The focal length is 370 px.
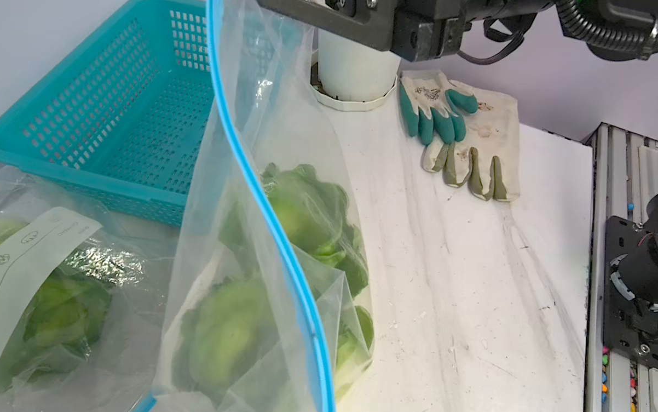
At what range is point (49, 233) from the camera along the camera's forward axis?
334 millimetres

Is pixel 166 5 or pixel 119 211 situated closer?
pixel 119 211

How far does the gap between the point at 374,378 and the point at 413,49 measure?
30.0cm

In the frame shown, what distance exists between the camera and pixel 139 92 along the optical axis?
59.7 cm

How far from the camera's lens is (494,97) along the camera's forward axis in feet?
2.207

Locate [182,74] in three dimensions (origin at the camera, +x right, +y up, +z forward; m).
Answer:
(-0.248, 0.206, 0.647)

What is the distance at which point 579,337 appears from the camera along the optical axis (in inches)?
16.51

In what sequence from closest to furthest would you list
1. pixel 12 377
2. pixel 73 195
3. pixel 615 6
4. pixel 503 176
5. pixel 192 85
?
pixel 615 6, pixel 12 377, pixel 73 195, pixel 503 176, pixel 192 85

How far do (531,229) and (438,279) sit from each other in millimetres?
169

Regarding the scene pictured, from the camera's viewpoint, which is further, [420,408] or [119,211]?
[119,211]

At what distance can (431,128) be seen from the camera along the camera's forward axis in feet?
1.950

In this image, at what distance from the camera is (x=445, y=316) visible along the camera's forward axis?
0.424 m

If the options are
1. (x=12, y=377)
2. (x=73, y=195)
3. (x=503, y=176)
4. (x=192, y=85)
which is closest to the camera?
(x=12, y=377)

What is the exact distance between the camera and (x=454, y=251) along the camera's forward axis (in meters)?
0.479

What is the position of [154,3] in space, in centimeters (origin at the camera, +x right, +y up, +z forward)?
(-26.5, 28.6, 59.0)

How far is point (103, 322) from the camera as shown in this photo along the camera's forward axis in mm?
363

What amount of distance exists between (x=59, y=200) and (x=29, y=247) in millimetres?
108

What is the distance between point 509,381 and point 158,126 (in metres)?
0.572

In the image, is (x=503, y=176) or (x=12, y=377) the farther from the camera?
(x=503, y=176)

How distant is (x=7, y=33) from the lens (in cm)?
44.4

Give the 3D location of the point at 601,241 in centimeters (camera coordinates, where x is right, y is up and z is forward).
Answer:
(38.0, -4.8, 50.2)

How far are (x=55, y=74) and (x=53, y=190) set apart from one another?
0.150 metres

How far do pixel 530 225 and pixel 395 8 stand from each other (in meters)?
0.406
